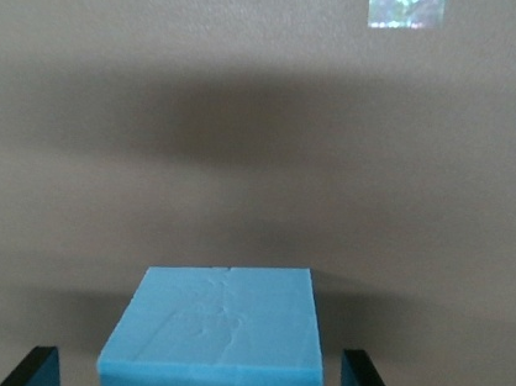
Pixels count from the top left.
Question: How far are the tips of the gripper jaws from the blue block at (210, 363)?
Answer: about 3.2 cm

